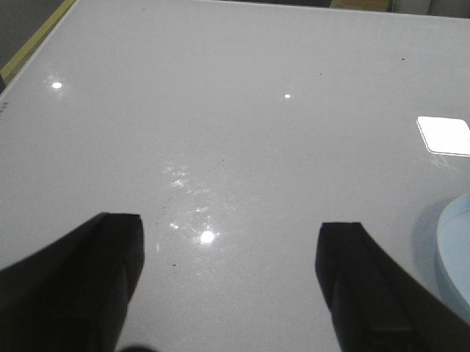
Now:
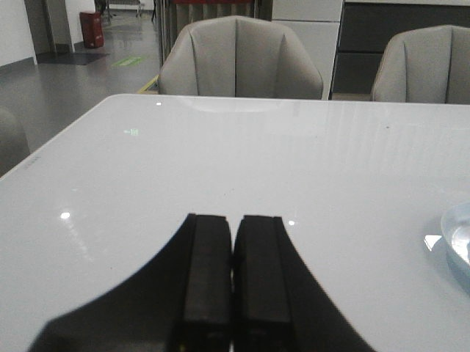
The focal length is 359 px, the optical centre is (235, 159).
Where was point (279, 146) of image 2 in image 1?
[278, 90]
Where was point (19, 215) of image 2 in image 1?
out of view
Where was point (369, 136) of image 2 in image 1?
[381, 75]
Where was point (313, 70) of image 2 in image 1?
out of view
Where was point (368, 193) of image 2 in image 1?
[368, 167]
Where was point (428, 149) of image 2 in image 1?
[442, 100]
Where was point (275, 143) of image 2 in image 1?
[274, 86]
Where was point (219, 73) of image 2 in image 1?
out of view
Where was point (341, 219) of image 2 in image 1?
[336, 206]
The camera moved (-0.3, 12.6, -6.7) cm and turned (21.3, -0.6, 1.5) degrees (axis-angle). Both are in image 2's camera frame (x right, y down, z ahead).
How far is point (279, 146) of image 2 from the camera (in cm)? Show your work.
In image 1: (278, 90)
Lens distortion: small
Corrected for the turn = (278, 90) rotated by (-21.3, 0.6, -1.5) degrees = (282, 224)
Disparity in y = 224 - 146 = 78 px
Pixels from centre = 224 - 159 = 65 px
Depth = (focal length * move down - pixels from centre * move ahead) / disparity = (359 * 12.6 - 65 * (-6.7)) / 78 = (4523.4 - (-435.5)) / 78 = 4958.9 / 78 = 63.6 cm
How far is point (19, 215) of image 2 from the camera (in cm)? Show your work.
In image 1: out of view, so can't triangulate
Depth by eye ~ 43.1 cm
